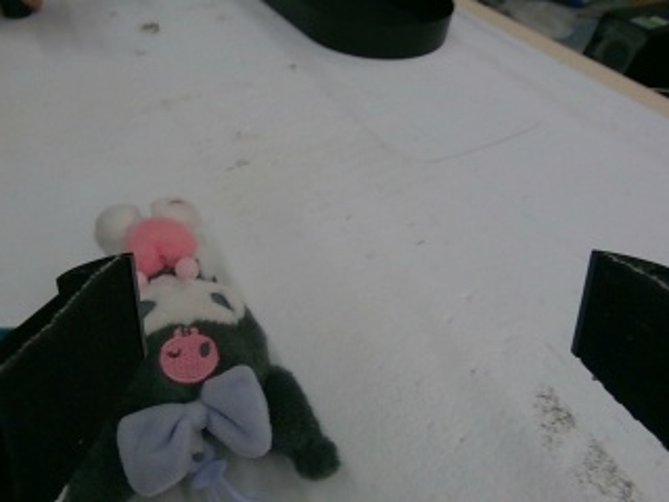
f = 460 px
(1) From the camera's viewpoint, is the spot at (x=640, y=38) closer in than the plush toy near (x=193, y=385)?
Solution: No
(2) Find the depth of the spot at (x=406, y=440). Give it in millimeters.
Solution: Approximately 187 millimeters
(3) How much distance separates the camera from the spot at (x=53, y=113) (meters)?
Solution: Approximately 0.322 meters
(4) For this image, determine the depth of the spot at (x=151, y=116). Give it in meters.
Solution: Approximately 0.329 meters
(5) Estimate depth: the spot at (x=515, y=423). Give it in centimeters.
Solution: Approximately 19.7 centimeters
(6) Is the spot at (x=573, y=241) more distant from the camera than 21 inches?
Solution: No
